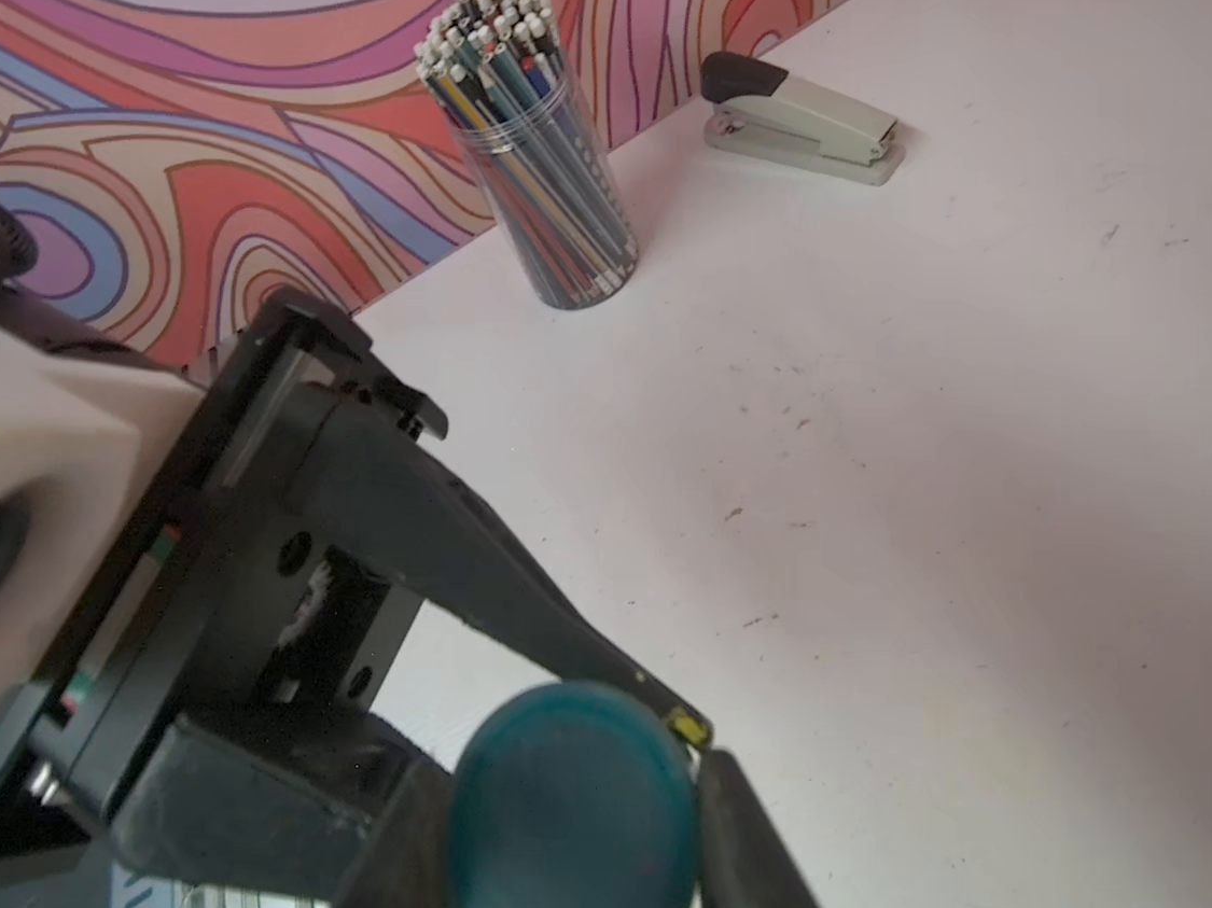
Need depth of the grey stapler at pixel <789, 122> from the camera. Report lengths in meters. 0.502 m
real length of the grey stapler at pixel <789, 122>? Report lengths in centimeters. 14.6 cm
